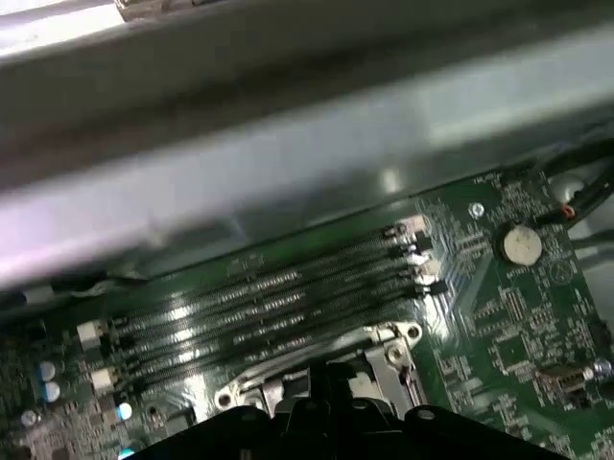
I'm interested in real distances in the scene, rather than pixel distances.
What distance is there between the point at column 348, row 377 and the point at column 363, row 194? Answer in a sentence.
The direct distance between the point at column 348, row 377 and the point at column 363, row 194 works out to 6.8 centimeters.
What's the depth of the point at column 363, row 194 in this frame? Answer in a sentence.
In camera coordinates, the point at column 363, row 194 has a depth of 14.5 centimeters.
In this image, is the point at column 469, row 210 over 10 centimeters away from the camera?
yes
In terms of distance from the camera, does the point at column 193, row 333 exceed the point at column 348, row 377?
yes
